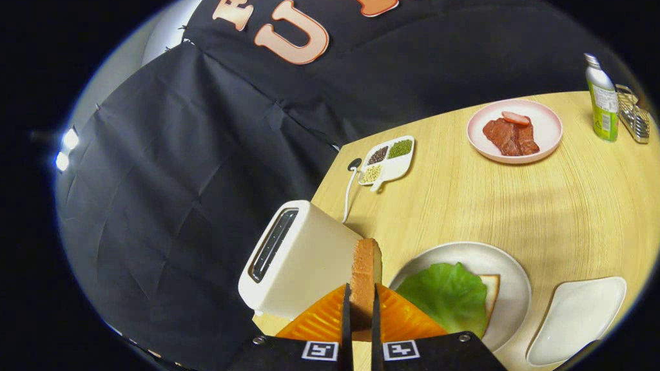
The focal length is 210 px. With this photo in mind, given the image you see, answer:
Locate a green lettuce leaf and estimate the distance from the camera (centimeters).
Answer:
(450, 295), 19.4 centimeters

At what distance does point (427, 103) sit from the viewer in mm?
601

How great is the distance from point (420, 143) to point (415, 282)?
382 millimetres

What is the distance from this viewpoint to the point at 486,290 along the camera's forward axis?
0.17m

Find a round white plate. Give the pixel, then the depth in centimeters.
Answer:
(510, 275), 15.5 centimeters

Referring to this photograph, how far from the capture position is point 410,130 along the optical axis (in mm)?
560

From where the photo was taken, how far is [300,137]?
3.474 ft

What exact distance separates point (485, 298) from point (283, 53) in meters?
1.00

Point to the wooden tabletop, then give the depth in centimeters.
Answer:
(523, 204), 20.7 centimeters

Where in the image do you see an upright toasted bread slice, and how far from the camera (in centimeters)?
(365, 275), 13.0 centimeters

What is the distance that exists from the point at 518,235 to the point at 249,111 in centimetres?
113.6

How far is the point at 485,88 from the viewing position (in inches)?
16.31

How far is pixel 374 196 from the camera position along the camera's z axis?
477mm

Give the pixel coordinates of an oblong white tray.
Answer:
(579, 317)

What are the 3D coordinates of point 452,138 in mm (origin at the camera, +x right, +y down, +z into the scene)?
(273, -131, 415)

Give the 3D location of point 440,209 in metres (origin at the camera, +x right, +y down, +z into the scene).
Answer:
(0.186, 0.045, 0.322)

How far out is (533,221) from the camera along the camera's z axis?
181mm

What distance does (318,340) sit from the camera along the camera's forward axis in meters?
0.07

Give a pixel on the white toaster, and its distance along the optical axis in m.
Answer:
[295,259], 0.277 m

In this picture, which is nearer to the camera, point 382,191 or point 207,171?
point 382,191

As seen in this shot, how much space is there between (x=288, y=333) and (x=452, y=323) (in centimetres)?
21.0

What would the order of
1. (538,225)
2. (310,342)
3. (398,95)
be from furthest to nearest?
1. (398,95)
2. (538,225)
3. (310,342)

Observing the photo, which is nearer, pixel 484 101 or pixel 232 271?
pixel 484 101
